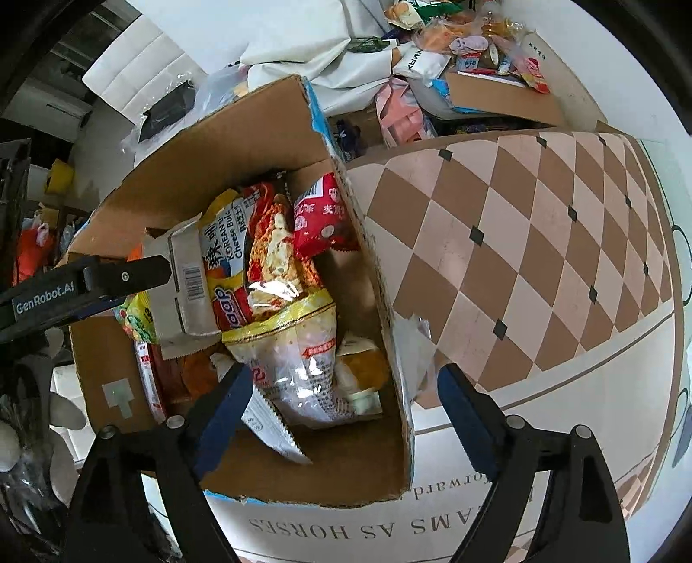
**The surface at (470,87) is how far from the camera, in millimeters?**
421 mm

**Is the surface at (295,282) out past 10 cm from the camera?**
yes

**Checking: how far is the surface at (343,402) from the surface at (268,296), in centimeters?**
9.0 cm

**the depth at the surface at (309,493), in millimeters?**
118 mm

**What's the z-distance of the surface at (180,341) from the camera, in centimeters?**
18.3 cm

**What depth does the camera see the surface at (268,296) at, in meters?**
0.187 m

